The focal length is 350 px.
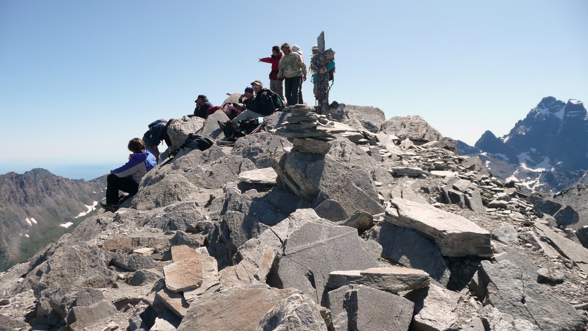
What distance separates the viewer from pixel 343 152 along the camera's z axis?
8.47 metres

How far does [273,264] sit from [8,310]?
13.6 ft

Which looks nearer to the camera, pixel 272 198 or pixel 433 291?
pixel 433 291

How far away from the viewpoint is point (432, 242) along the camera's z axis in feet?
16.6

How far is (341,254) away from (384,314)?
3.58 feet

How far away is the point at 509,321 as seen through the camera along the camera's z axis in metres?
3.52

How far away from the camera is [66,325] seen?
15.1 ft

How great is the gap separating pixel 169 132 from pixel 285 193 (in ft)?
26.6

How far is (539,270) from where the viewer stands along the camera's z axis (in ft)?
15.9

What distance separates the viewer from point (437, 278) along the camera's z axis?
4.64 m

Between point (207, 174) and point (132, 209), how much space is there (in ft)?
6.84

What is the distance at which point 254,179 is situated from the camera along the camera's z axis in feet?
25.8

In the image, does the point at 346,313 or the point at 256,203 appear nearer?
the point at 346,313

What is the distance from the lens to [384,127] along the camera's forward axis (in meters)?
14.6

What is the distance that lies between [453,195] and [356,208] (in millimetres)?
2191

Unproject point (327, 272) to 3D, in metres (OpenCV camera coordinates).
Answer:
(0.42, 1.35, 4.41)

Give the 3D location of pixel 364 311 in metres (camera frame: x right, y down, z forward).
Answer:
(0.74, 1.51, 3.63)

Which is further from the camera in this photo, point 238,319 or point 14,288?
point 14,288

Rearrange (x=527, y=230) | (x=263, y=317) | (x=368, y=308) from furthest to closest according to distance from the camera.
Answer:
(x=527, y=230) → (x=368, y=308) → (x=263, y=317)

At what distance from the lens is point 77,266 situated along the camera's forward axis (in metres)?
5.47

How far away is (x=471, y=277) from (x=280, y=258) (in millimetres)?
2584

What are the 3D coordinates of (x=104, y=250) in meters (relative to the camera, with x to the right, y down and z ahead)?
(-3.39, 1.53, 6.27)

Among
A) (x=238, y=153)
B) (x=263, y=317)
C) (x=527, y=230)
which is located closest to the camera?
(x=263, y=317)
